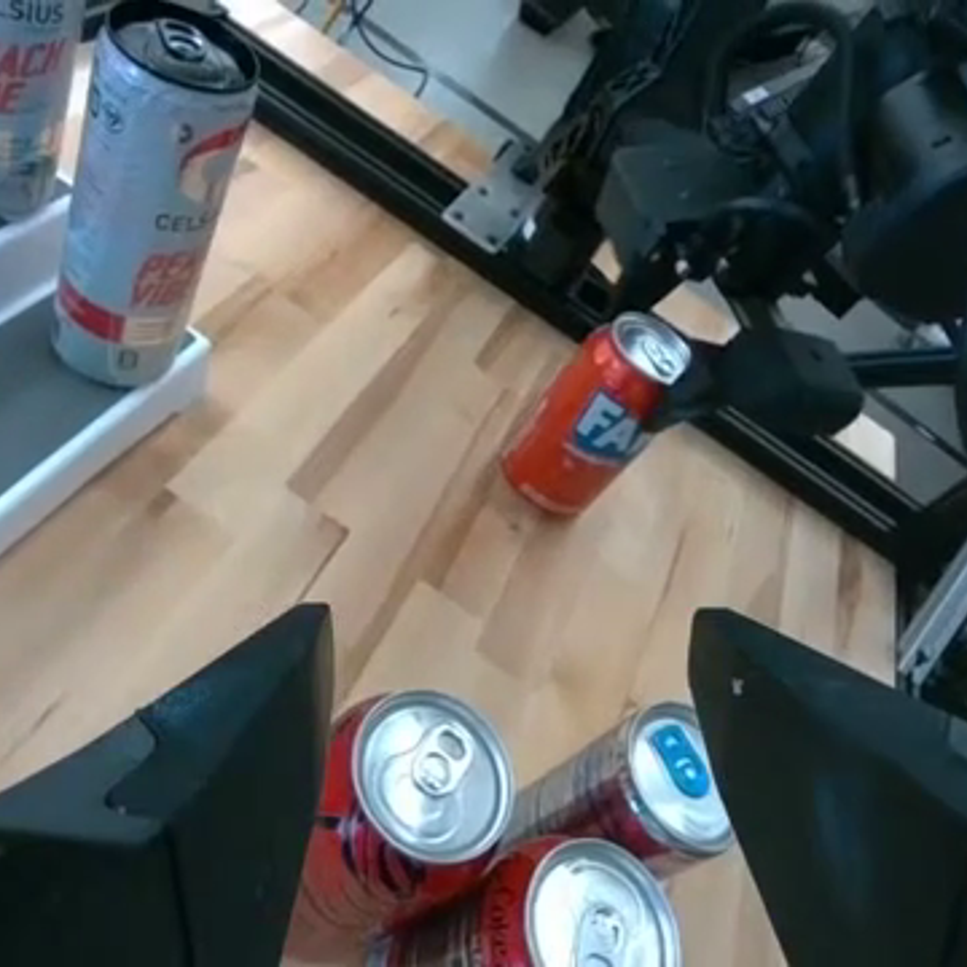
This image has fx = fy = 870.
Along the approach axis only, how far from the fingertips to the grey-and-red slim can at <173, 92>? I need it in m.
Roughly 0.226 m
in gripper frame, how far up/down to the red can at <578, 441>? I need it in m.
Down by 0.082 m
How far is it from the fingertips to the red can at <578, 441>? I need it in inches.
Roughly 14.8 in
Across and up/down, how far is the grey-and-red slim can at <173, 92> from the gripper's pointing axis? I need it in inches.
Left by 3.9 in, then up by 3.3 in
